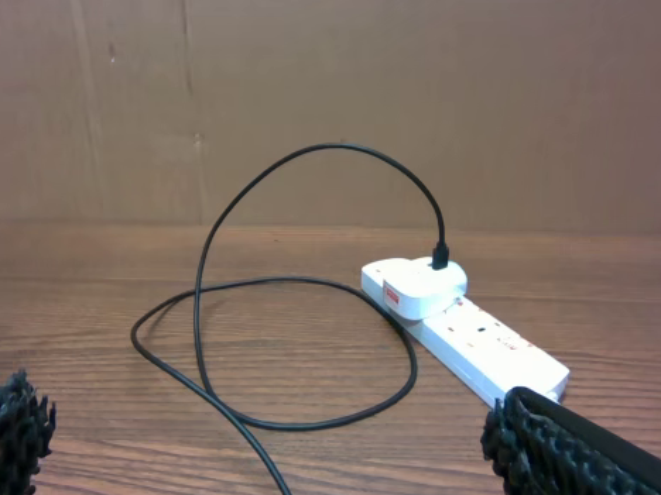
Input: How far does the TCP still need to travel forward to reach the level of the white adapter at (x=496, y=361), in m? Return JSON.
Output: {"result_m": 0.199}
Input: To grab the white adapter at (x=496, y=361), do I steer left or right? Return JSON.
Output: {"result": "right"}
